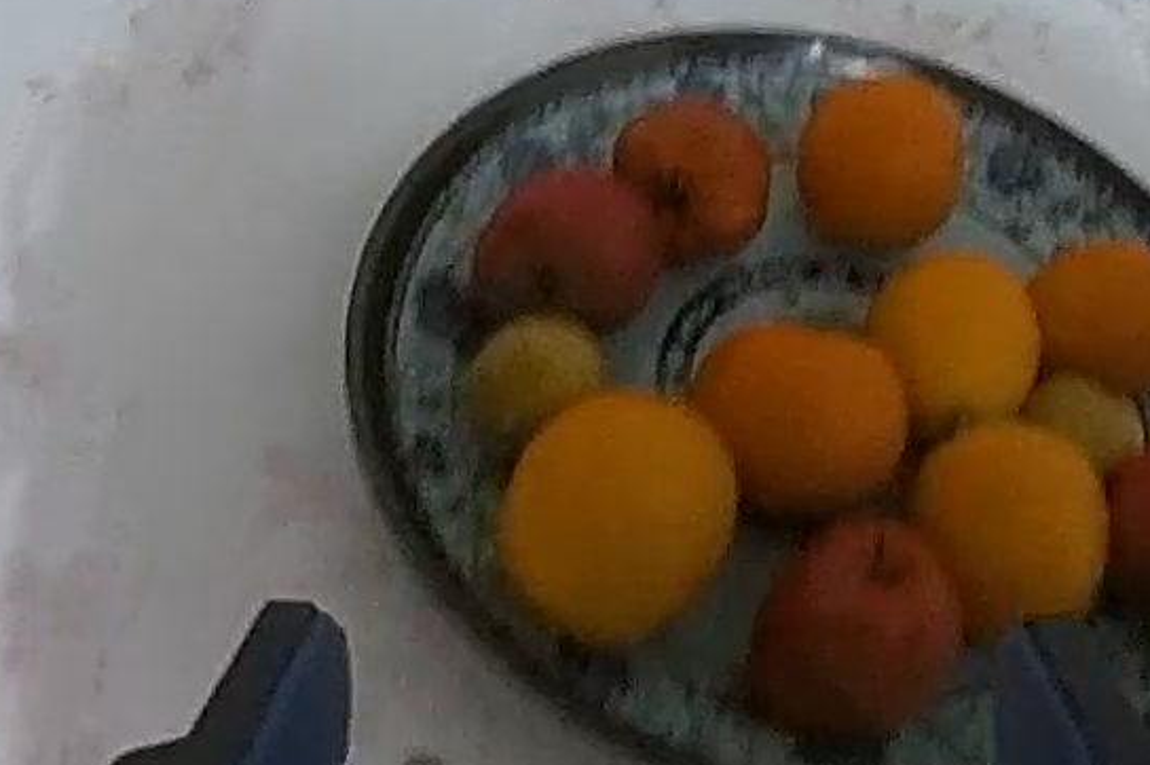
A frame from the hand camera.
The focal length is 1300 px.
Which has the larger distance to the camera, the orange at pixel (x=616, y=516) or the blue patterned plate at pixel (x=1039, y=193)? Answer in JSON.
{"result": "blue patterned plate"}
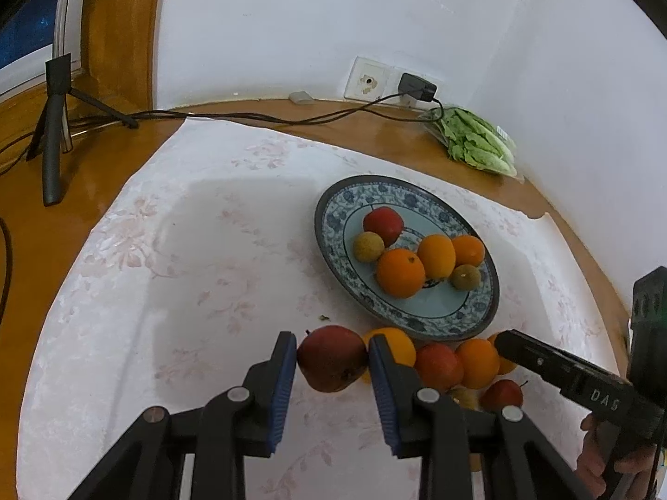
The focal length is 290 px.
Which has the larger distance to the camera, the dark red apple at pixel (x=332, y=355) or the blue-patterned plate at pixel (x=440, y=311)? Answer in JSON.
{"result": "blue-patterned plate"}
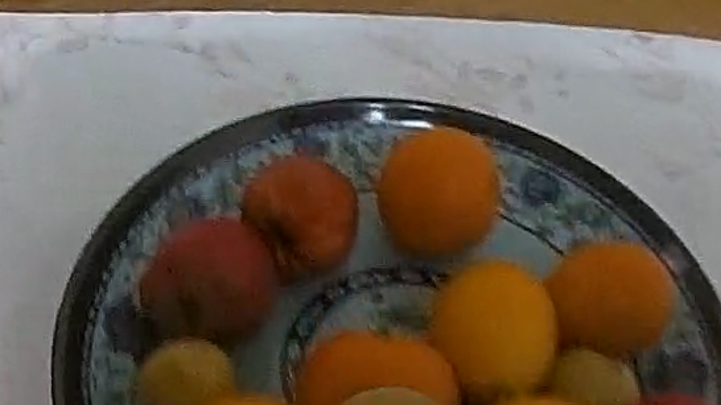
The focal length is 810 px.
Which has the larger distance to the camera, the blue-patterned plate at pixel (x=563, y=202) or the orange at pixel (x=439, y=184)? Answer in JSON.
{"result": "blue-patterned plate"}
